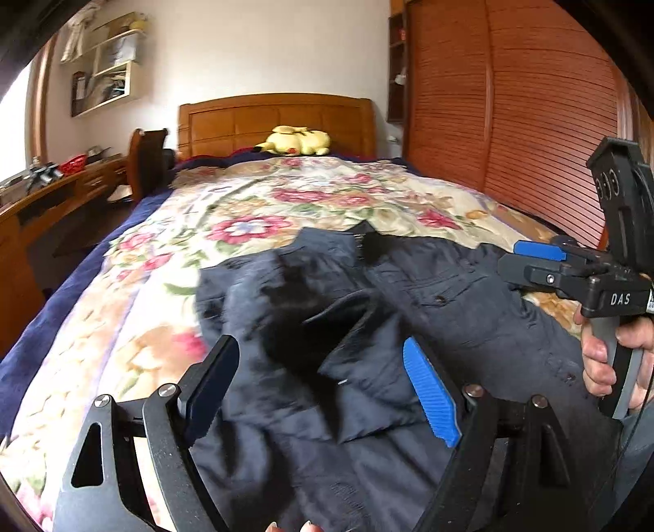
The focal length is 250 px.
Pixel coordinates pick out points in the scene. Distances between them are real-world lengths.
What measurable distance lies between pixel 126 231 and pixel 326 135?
1288 millimetres

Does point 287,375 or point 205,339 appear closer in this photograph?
point 287,375

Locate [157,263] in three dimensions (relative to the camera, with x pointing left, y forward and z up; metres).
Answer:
(0.324, 0.428, 0.024)

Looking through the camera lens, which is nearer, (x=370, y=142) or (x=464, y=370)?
(x=464, y=370)

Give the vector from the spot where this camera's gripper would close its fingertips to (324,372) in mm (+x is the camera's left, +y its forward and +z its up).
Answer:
(-4, 76, -49)

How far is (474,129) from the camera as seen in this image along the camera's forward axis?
92.2 centimetres

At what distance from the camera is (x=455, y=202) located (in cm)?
75.7

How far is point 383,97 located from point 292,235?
1799 millimetres

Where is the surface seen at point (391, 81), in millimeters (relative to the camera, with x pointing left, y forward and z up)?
(-562, 1502, 1535)

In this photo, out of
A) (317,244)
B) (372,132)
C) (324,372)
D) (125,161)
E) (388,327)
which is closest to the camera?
(388,327)

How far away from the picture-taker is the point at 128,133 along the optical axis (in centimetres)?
121.1

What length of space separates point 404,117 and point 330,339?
1.71 m

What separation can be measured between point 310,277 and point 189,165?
4.197ft

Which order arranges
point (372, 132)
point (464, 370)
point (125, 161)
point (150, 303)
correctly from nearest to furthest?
point (464, 370), point (150, 303), point (125, 161), point (372, 132)

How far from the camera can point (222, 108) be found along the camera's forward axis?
1321 millimetres

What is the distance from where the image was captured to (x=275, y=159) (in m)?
1.32

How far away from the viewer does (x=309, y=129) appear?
145.5 cm

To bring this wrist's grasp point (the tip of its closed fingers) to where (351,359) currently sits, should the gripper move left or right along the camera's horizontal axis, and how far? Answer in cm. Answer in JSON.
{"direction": "right", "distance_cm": 2.5}

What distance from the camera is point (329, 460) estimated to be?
0.16 metres

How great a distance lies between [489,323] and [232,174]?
122.3cm

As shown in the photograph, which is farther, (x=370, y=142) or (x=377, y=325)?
(x=370, y=142)

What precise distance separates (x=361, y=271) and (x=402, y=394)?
0.26 m

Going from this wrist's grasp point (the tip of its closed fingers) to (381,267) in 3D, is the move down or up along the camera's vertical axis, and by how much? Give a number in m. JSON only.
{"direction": "up", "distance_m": 0.049}

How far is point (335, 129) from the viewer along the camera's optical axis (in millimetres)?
1579

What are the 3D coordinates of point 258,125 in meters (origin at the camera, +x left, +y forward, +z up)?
(0.412, 1.429, 0.991)

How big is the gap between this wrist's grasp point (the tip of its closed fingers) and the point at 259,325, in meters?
0.09

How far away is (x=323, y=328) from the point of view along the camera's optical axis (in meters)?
0.21
